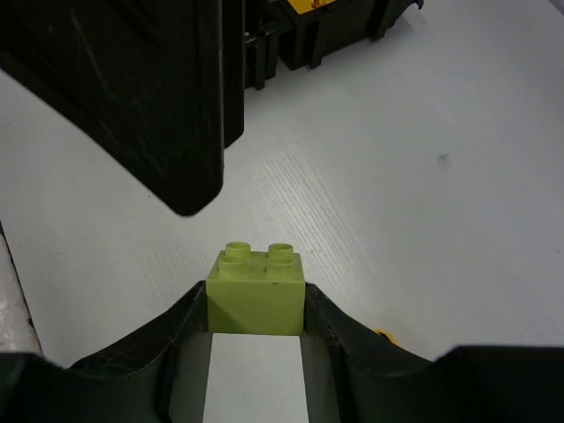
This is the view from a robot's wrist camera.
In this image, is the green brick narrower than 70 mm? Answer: yes
